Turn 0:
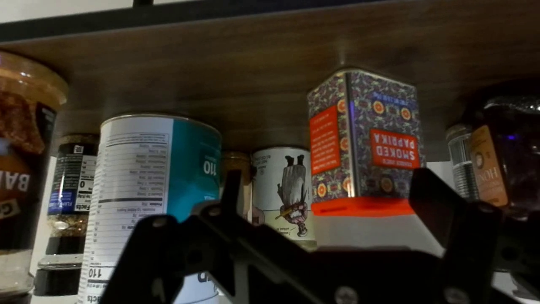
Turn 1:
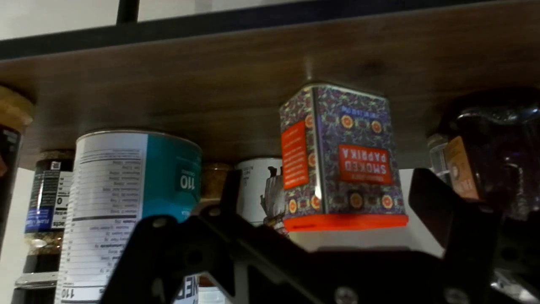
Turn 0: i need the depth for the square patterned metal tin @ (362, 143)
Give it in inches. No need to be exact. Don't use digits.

Six inches

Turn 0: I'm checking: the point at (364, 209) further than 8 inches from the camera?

No

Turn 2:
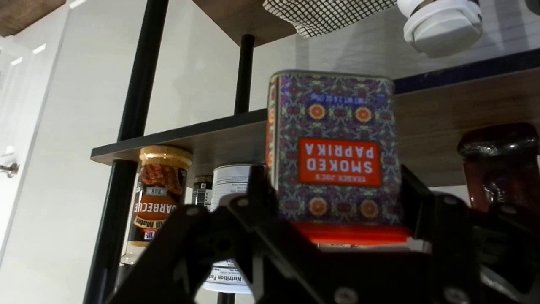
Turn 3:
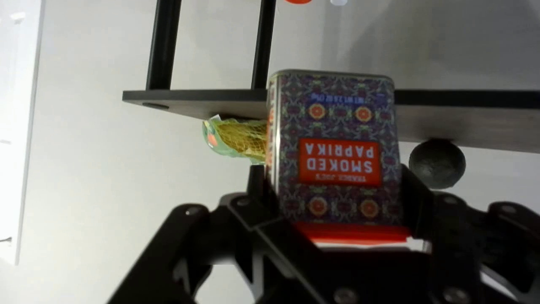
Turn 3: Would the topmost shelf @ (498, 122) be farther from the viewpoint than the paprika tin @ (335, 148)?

Yes

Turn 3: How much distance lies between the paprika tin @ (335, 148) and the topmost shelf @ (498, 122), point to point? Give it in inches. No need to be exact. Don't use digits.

Seven inches

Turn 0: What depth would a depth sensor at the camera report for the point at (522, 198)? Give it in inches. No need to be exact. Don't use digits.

Seven inches

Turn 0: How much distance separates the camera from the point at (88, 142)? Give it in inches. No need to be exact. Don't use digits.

Eleven inches

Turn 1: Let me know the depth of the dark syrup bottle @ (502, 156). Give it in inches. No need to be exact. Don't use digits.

Seven inches

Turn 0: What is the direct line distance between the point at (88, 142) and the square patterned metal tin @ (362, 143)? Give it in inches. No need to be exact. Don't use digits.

Nine inches

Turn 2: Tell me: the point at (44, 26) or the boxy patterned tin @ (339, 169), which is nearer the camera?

The boxy patterned tin @ (339, 169)

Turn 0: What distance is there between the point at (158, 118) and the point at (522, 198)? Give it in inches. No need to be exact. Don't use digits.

Nine inches

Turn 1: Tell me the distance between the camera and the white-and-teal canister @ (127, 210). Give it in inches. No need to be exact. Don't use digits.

Eight inches

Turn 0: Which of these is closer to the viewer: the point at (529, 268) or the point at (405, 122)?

The point at (529, 268)

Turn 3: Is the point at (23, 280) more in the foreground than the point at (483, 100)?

No

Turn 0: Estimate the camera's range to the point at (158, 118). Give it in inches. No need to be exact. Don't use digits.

Nine inches

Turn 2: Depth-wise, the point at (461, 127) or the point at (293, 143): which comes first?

The point at (293, 143)

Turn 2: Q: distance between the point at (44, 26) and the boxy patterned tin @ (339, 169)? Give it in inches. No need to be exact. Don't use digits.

Eighty-one inches

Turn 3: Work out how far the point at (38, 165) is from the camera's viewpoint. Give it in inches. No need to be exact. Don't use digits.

Forty-seven inches

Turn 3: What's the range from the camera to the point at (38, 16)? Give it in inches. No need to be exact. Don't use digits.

Forty-eight inches

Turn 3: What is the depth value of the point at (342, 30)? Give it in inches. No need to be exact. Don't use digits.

Twenty-six inches

